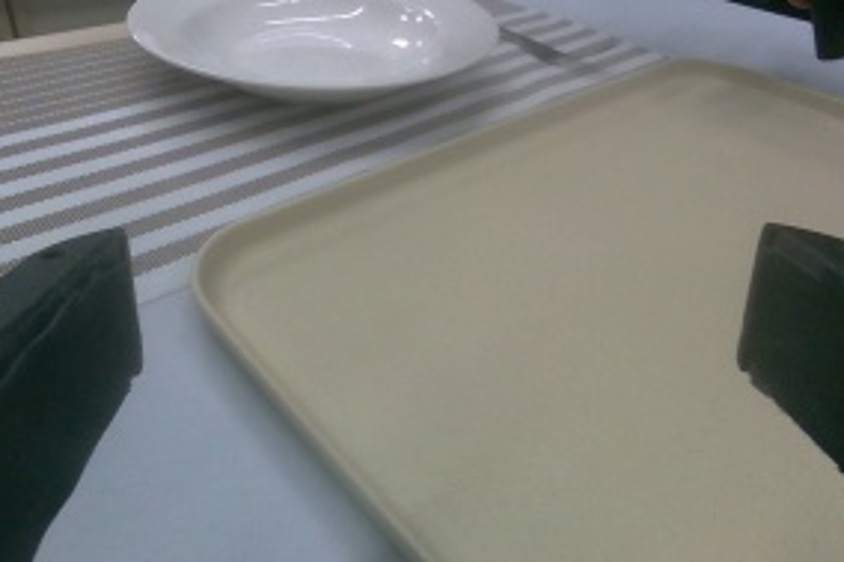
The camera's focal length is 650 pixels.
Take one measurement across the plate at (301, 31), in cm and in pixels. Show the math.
Physical size ≈ 20.3 cm
Opposite edges: (132, 32), (494, 32)
Size in the image = 494 - 132 = 362 px
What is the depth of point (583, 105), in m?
0.361
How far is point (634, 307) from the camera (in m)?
0.232
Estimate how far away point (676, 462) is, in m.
0.180
